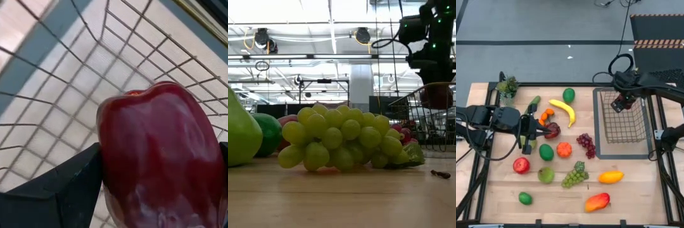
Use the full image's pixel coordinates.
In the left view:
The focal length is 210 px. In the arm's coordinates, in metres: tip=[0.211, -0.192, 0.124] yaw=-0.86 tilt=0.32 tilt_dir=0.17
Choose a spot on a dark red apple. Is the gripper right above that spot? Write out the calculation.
Dark red apple: pixel (158, 151)
Spot straight below the gripper: (160, 149)
Gap right in the picture ≈ -0.008 m
Gap up in the picture ≈ 0.006 m
Picture right, in the arm's axes = (cos(yaw), sin(yaw)) = (cos(-0.86), sin(-0.86)) = (0.652, -0.758)
Picture up, in the arm's axes = (-sin(yaw), cos(yaw)) = (0.758, 0.652)
Move = gap right * picture right + gap up * picture up = -0.008 * (0.652, -0.758) + 0.006 * (0.758, 0.652) = (-0.001, 0.010) m
Goal = tip + move = (0.211, -0.192) + (-0.001, 0.010) = (0.210, -0.182) m
Distance to move = sqrt((-0.001)^2 + 0.010^2) = 0.010 m
Lined up (within 0.02 m)? 0.010 < 0.02, so yes
